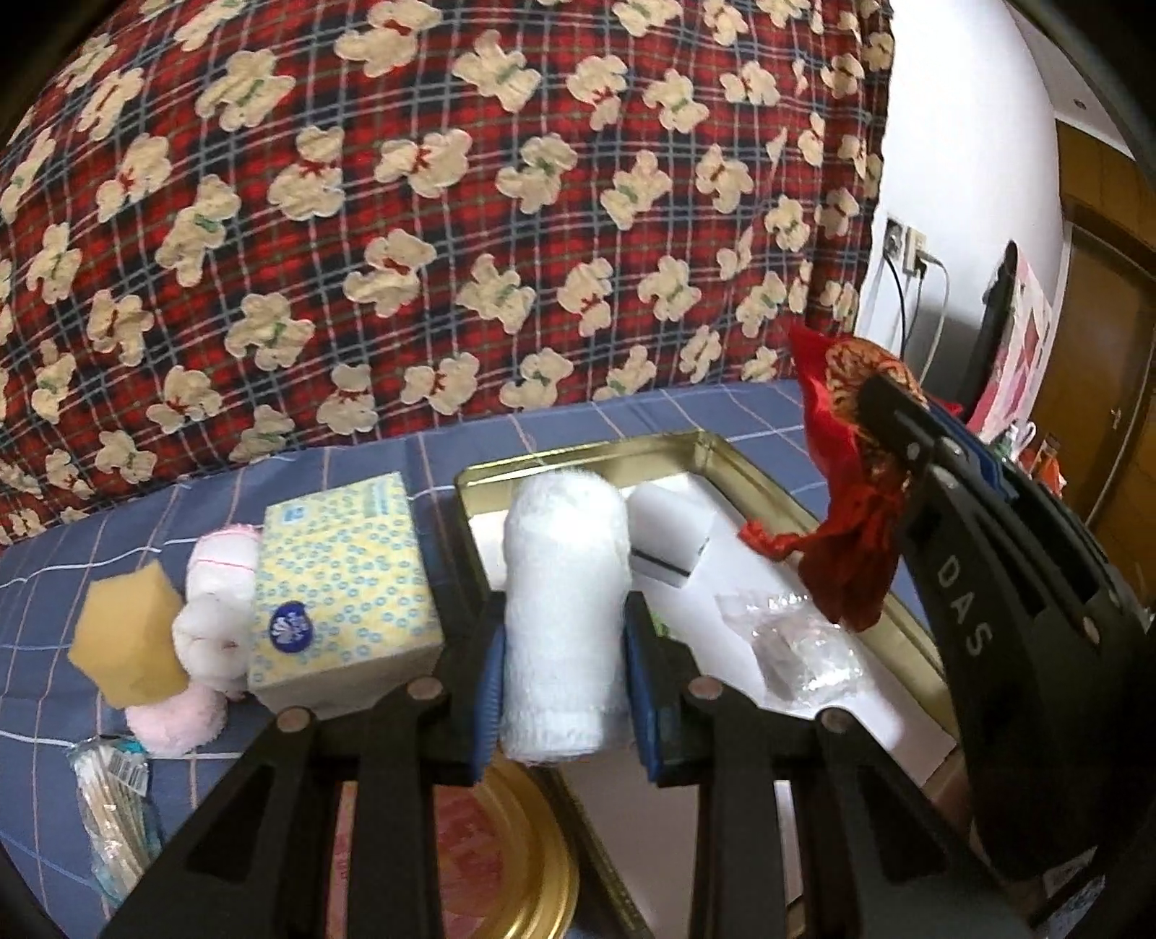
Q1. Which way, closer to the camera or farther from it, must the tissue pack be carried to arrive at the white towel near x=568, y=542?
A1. closer

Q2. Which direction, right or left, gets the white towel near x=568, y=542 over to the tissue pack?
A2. left

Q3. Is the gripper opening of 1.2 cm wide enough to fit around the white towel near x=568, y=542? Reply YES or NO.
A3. NO

